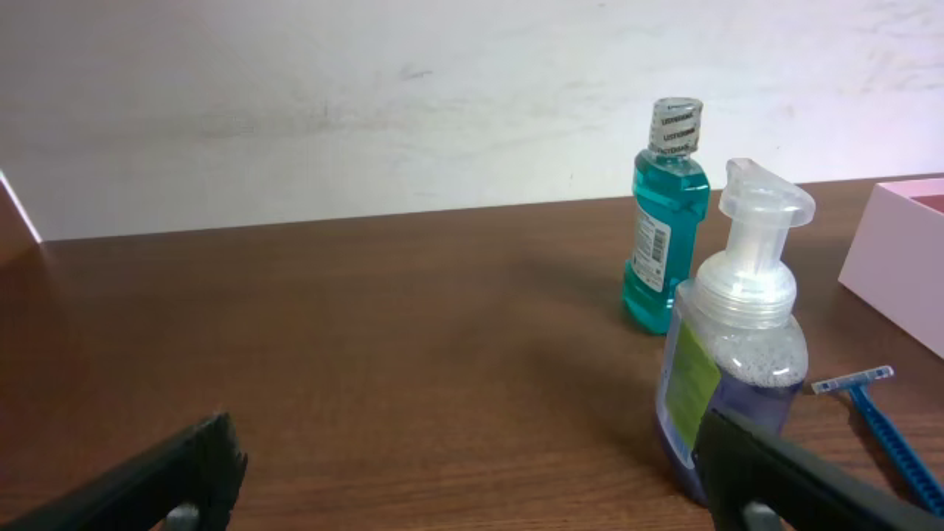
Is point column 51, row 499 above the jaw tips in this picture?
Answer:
No.
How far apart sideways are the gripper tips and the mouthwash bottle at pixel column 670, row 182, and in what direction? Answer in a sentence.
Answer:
The horizontal offset in the image from the tool tip to the mouthwash bottle at pixel column 670, row 182 is 0.137 metres to the right.
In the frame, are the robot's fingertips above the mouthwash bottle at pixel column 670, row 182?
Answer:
No.
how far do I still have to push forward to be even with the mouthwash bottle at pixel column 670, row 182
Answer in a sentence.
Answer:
The remaining forward travel before the fingers are even with the mouthwash bottle at pixel column 670, row 182 is 0.253 metres.
